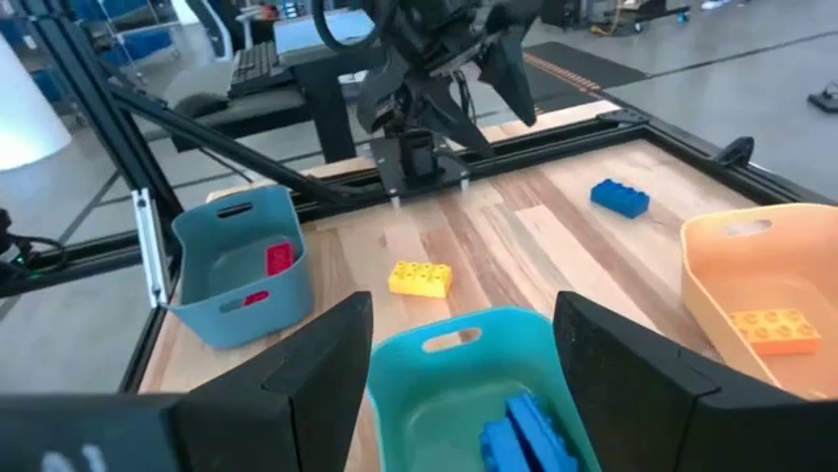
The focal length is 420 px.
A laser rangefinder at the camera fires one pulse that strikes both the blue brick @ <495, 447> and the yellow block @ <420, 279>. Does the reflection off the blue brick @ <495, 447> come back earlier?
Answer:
yes
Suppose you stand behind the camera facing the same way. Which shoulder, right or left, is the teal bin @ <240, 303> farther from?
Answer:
right
